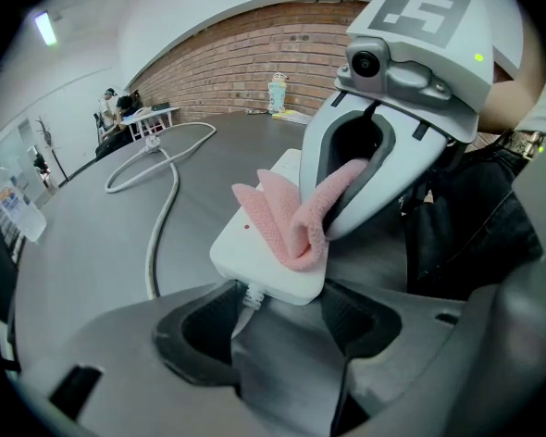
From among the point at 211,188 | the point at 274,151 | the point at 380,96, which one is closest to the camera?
the point at 380,96

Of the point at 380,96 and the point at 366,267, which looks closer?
the point at 380,96

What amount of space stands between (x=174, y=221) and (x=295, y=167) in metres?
0.172

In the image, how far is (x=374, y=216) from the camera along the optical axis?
0.089 meters

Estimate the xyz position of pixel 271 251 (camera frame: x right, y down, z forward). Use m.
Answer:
(-0.001, 0.025, 0.104)

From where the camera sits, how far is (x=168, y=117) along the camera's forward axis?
1241mm

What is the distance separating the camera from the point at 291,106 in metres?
0.691

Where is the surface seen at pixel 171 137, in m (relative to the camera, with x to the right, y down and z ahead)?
(-0.331, -0.257, 0.359)

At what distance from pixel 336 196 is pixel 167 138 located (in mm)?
525

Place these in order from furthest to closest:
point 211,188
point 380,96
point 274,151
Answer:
point 274,151
point 211,188
point 380,96

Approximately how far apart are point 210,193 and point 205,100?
4.691 feet

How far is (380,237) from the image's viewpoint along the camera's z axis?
0.147 meters

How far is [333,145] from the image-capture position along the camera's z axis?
4.09 inches

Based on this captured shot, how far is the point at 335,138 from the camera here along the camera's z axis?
103 millimetres

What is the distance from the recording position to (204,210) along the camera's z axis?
0.162 meters

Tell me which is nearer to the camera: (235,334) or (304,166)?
(235,334)

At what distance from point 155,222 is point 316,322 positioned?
0.198m

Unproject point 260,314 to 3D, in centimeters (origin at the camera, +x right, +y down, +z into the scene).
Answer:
(-1.0, 7.3, 9.5)

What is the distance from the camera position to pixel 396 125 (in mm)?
71

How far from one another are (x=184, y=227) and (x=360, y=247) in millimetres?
196

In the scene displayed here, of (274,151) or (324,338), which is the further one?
(274,151)

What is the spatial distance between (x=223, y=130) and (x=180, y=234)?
41.3 cm

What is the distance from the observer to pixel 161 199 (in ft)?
0.558
